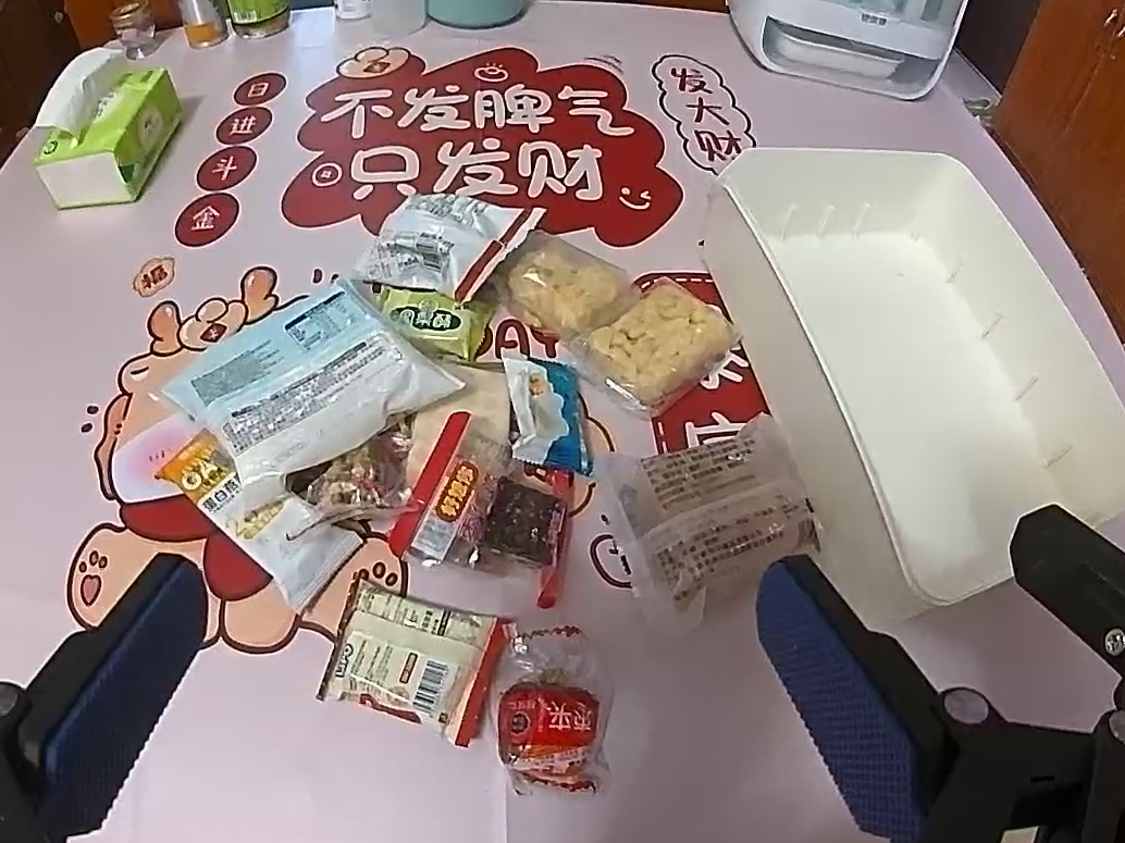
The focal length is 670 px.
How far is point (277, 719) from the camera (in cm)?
29.7
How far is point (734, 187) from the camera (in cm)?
43.4
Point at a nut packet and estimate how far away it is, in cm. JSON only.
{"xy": [416, 659], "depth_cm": 30.3}
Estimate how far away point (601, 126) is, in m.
0.566
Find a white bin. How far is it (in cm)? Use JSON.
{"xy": [936, 388], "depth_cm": 39.8}
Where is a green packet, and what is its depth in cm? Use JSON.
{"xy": [446, 325], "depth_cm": 41.5}
